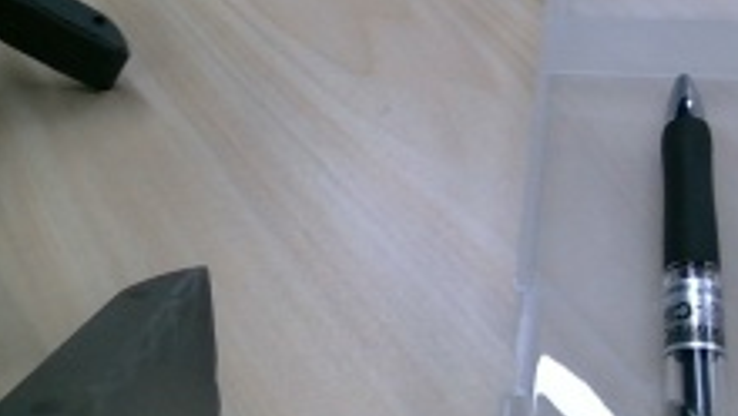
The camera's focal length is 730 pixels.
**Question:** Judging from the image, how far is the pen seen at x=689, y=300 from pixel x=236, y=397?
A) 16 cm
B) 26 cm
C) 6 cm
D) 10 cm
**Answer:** D)

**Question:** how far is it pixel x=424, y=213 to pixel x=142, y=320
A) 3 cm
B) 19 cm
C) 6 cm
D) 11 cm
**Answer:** D)

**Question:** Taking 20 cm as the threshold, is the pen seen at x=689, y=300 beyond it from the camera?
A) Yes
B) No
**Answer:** B)

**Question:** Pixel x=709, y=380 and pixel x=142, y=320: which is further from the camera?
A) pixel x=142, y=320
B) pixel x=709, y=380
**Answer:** B)

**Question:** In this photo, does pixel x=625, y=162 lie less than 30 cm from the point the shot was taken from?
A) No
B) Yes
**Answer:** B)

